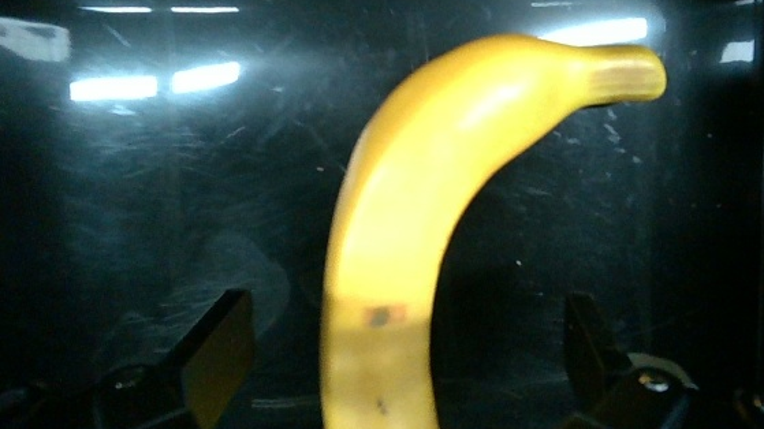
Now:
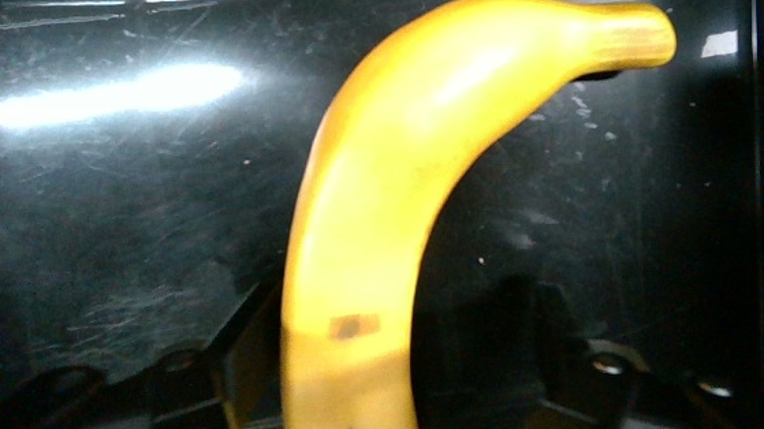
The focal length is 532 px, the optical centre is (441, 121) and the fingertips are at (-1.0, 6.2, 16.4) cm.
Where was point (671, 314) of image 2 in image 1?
[681, 316]
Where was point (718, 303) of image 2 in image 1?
[722, 308]
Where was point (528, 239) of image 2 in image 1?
[559, 247]
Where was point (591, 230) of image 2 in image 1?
[615, 241]
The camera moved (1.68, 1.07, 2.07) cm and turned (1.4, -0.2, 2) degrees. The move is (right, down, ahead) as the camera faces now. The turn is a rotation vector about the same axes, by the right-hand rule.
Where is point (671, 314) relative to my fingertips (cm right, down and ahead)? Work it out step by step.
Same point in image 1: (681, 316)
Lens distortion: small, but the point shifts too little to triangulate reliably
Depth ≈ 16.4 cm
Right of the camera = (x - centre x) · depth / focal length = (671 - 441) · 16.4 / 532 = 7.1 cm
Down from the camera = (y - centre y) · depth / focal length = (314 - 121) · 16.4 / 532 = 5.9 cm
From the fingertips = (right, down, depth) - fingertips = (7.1, 5.9, 16.4) - (-1.0, 6.2, 16.4) = (8.1, -0.3, 0.0) cm
Would closing now pinch that exact spot? no
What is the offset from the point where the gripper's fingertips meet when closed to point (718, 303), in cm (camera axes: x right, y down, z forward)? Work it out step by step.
Same point in image 1: (722, 308)
Lens distortion: small, but the point shifts too little to triangulate reliably
Depth ≈ 16.4 cm
Right of the camera = (x - centre x) · depth / focal length = (718 - 441) · 16.4 / 532 = 8.5 cm
Down from the camera = (y - centre y) · depth / focal length = (303 - 121) · 16.4 / 532 = 5.6 cm
From the fingertips = (right, down, depth) - fingertips = (8.5, 5.6, 16.4) - (-1.0, 6.2, 16.4) = (9.5, -0.6, 0.0) cm
Would closing now pinch that exact spot? no
